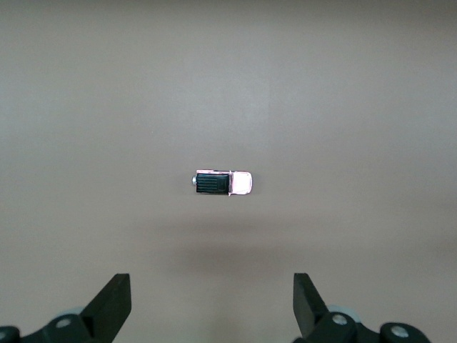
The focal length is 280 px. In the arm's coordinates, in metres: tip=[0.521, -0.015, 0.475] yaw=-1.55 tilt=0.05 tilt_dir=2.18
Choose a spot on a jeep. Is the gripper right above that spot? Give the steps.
Jeep: pixel (223, 183)
Where the gripper would land: (234, 179)
Gap right in the image: about -0.024 m
Gap up in the image: about -0.006 m
Image right, in the arm's axes = (cos(yaw), sin(yaw)) = (cos(-1.55), sin(-1.55)) = (0.021, -1.000)
Image up, in the arm's axes = (-sin(yaw), cos(yaw)) = (1.000, 0.021)
Move = gap right * image right + gap up * image up = -0.024 * (0.021, -1.000) + (-0.006) * (1.000, 0.021) = (-0.007, 0.024) m
Target = tip + move = (0.521, -0.015) + (-0.007, 0.024) = (0.514, 0.009) m
Length of the move = sqrt((-0.007)^2 + 0.024^2) = 0.025 m
Lined up (within 0.02 m)? 0.025 >= 0.02, so no
